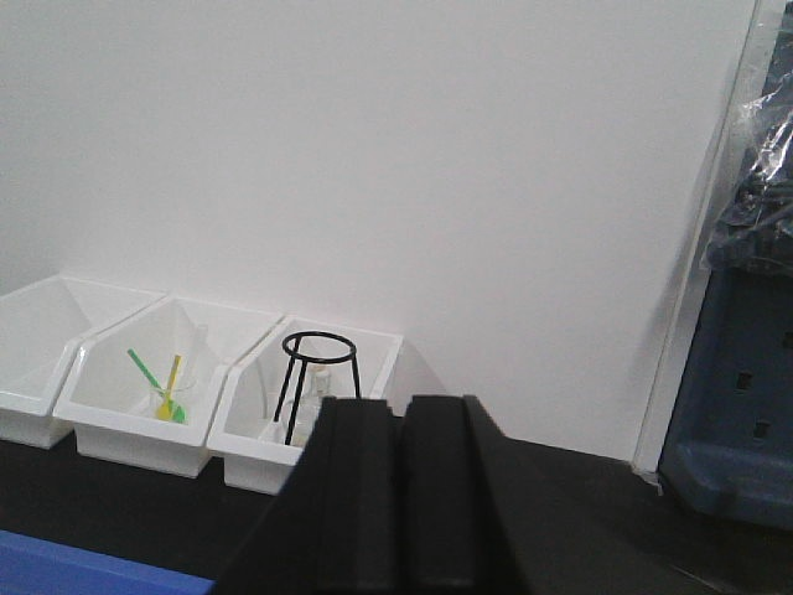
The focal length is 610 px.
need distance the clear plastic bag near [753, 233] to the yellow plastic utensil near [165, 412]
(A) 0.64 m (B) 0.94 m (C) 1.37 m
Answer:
A
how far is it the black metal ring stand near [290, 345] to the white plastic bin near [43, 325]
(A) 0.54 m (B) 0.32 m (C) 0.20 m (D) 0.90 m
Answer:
B
